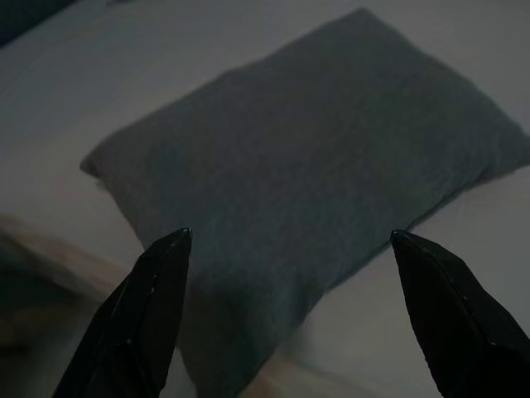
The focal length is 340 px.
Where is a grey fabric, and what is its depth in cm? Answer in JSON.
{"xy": [320, 147], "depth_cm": 27.4}
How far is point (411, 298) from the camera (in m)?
0.098
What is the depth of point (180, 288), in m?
0.099
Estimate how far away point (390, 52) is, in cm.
33.5
